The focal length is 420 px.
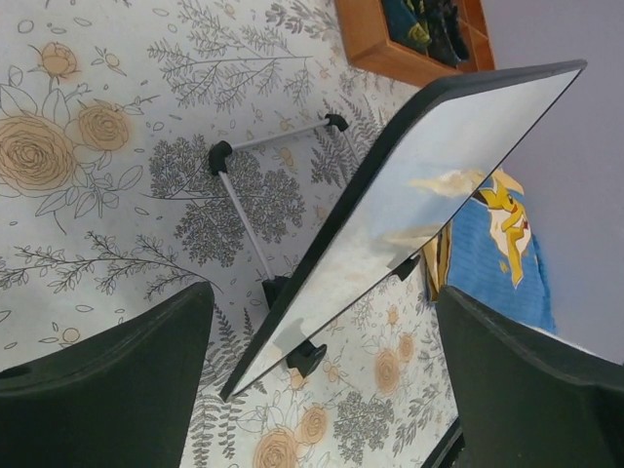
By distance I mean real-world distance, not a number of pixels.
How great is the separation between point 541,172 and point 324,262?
760 mm

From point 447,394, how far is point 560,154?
0.526 m

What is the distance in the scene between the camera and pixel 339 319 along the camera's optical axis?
359mm

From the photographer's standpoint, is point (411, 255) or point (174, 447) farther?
point (411, 255)

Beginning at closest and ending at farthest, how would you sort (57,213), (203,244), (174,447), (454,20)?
(174,447) → (57,213) → (203,244) → (454,20)

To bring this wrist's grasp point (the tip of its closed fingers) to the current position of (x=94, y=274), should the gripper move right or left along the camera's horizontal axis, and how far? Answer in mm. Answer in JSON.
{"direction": "left", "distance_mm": 120}

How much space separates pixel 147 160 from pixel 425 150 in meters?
0.180

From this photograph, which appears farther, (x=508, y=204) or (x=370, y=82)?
(x=508, y=204)

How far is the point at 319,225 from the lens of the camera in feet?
1.187

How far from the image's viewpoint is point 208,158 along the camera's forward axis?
0.291m

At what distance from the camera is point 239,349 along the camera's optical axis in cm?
28.2

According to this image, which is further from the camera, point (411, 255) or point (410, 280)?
point (410, 280)

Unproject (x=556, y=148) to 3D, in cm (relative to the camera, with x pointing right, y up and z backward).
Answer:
(45.1, 15.7, -74.8)

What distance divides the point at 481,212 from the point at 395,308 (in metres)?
0.239

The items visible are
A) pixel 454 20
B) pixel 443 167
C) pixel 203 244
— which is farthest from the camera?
pixel 454 20

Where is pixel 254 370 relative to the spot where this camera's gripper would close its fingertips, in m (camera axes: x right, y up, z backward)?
(-0.037, -0.055, -0.085)

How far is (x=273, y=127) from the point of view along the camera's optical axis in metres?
0.342

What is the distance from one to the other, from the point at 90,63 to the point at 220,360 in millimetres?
192

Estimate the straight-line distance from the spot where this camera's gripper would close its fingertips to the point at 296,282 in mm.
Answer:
17

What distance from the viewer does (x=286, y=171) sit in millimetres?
344

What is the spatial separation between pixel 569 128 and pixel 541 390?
80.9 cm

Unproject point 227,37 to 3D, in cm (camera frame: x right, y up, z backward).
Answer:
(-6.4, 15.0, -32.3)

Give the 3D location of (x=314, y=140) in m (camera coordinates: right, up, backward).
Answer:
(0.003, 0.083, -0.376)

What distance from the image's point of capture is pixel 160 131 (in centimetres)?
26.8

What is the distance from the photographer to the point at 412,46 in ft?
1.431

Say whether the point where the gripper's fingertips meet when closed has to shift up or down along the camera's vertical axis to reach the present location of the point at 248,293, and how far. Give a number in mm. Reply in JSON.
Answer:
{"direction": "down", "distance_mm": 22}

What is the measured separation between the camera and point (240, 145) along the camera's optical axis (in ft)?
1.012
